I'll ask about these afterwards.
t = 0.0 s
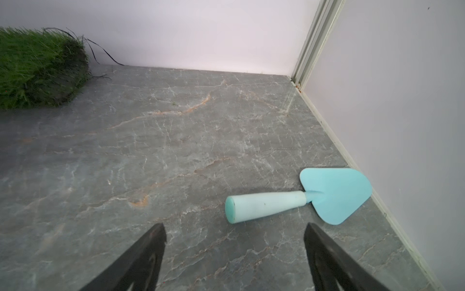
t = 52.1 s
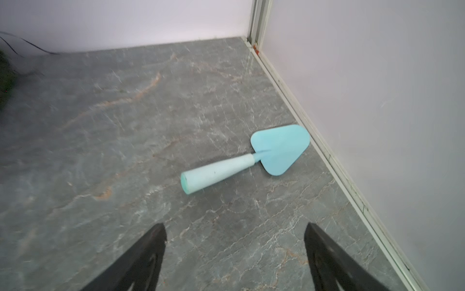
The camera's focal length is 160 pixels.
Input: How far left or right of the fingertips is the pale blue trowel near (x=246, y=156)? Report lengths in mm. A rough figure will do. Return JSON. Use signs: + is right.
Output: {"right_mm": 17}
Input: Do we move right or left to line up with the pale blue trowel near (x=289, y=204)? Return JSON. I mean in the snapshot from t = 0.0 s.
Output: {"estimate": "right"}
